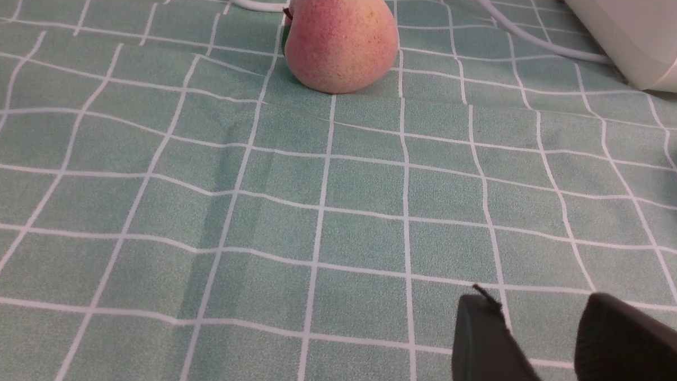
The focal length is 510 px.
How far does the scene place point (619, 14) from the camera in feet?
1.35

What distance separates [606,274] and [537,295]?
0.05 m

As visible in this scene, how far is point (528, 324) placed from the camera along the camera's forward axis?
22.8 cm

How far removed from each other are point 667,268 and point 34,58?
0.37 m

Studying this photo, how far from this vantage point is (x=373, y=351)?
0.670 feet

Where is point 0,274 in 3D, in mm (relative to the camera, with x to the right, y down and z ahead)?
(-132, 33, 200)

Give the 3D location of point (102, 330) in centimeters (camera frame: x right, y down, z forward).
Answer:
(-8.9, 5.3, 19.1)

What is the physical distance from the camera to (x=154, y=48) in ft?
1.09

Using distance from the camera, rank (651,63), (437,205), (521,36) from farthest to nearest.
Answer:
(521,36)
(651,63)
(437,205)

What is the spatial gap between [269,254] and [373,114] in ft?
0.43

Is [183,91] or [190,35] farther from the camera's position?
[190,35]

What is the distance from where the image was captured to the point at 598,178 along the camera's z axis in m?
0.32

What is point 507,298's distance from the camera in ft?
0.78

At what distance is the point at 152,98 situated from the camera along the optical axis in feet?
0.97

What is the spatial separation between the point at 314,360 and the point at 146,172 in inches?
5.01

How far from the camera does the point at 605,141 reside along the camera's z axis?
346 mm

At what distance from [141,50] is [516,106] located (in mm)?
254

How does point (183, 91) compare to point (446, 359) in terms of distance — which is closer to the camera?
point (446, 359)

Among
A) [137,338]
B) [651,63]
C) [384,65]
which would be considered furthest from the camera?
[651,63]

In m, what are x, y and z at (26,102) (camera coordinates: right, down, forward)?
(-0.166, -0.047, 0.273)

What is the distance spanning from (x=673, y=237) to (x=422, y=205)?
5.88 inches

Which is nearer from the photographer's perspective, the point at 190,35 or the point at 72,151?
the point at 72,151

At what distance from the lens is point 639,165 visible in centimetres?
33.6
